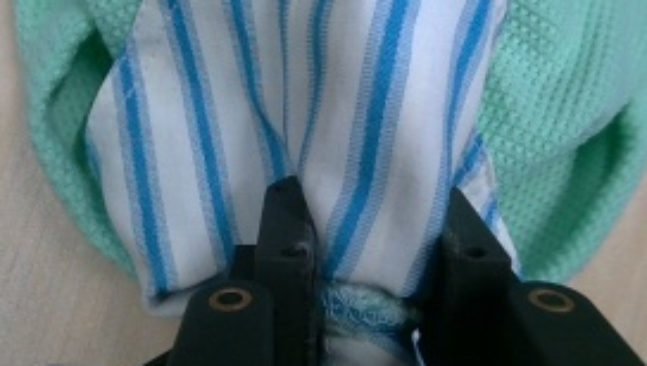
What's the depth of pixel (x=346, y=77) in this frame (m)?
0.08 m
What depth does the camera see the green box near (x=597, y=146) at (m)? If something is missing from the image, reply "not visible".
not visible
Any idea how far the blue-striped white cloth near (x=310, y=79) is from pixel (x=405, y=20) (m)? If something is missing from the image, reply "not visible".
0.02 m
Tell me how far it is between pixel (x=576, y=222) and pixel (x=139, y=67). I need it in m.
0.10 m
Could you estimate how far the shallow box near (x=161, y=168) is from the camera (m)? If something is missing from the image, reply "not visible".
not visible
